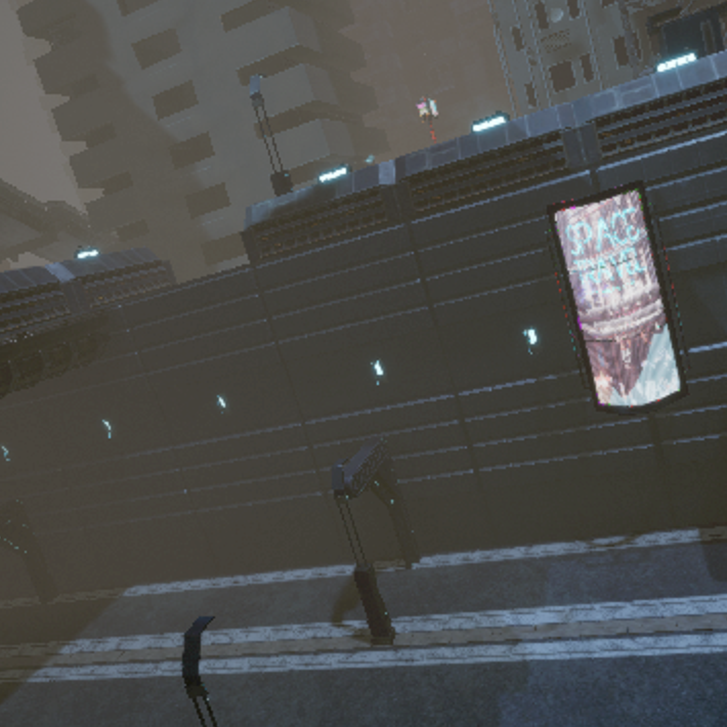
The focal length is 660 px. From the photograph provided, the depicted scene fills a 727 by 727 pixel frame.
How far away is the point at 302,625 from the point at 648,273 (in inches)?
632

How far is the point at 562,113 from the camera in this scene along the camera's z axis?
19.5 meters

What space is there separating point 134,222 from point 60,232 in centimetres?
557

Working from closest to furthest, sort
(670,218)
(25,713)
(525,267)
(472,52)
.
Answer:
(670,218)
(525,267)
(25,713)
(472,52)

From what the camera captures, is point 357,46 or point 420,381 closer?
point 420,381

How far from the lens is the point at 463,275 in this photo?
21.1 metres

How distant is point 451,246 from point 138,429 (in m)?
15.2

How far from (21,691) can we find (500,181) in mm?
24135

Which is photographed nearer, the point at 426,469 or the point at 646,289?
the point at 646,289

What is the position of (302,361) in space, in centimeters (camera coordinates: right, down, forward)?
(-220, -12, 2417)

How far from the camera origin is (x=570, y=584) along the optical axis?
2023 cm

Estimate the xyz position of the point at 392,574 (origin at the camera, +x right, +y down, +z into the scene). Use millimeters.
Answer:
(1094, 7595, 24091)

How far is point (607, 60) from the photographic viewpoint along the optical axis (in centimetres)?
2893

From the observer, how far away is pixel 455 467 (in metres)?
23.1

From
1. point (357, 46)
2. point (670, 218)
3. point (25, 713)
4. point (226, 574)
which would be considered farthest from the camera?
point (357, 46)

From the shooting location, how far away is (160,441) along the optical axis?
27361 mm

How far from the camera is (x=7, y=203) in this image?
38.5m

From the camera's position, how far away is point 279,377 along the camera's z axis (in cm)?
2468

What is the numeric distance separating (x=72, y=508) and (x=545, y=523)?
20.4 metres

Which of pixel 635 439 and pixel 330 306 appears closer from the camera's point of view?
pixel 635 439

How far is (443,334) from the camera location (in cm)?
2209

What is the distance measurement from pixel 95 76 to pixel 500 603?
37.6 meters

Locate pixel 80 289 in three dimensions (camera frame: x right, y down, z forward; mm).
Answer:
(-10426, -2782, 24730)
